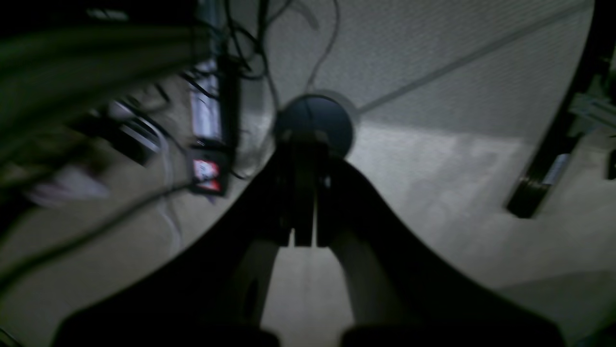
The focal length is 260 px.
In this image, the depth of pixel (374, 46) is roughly 28 cm.
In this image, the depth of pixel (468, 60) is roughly 29 cm.
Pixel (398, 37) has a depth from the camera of 28 cm.
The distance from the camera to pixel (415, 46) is 28 cm.
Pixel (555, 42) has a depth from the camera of 28 cm.
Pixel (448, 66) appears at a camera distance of 29 cm.
